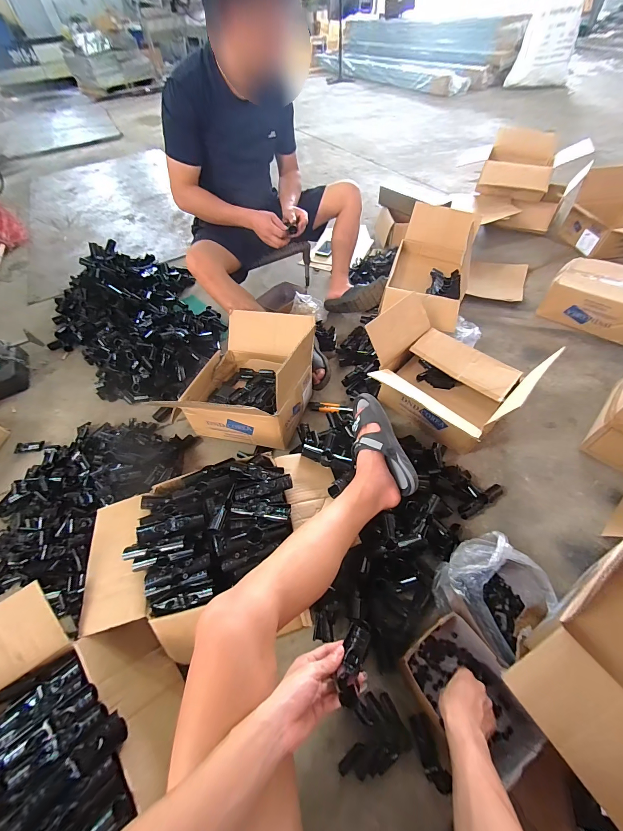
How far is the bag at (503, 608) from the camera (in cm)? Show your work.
Edge pixels: (454, 550), (536, 624)
Actual size: about 23.3 cm
Size in the image = sqrt((536 - 454)^2 + (624 - 550)^2) = 110 px
Focal length: about 310 px
Depth = focal length * actual size / size in the image = 310 * 23.3 / 110 = 65.7 cm
